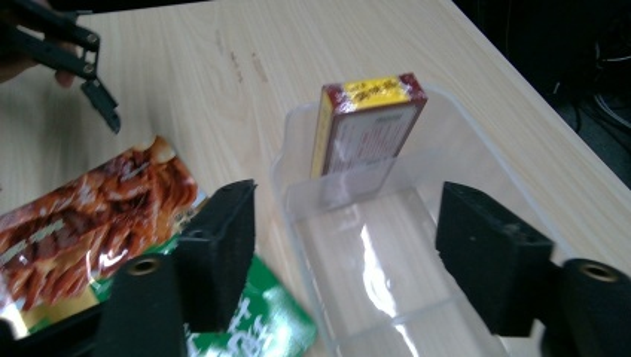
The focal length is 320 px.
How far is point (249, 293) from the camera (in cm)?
23.4
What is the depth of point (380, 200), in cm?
29.4
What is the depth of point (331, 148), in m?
0.21
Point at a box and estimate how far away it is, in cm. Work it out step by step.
Location: (368, 130)
Opposite edges: (317, 131), (418, 117)
Span in pixels = sqrt((418 - 317)**2 + (131 - 117)**2) = 102 px
Real span ~ 6.4 cm
Depth = focal length * real span / span in pixels = 320 * 6.4 / 102 = 20.1 cm
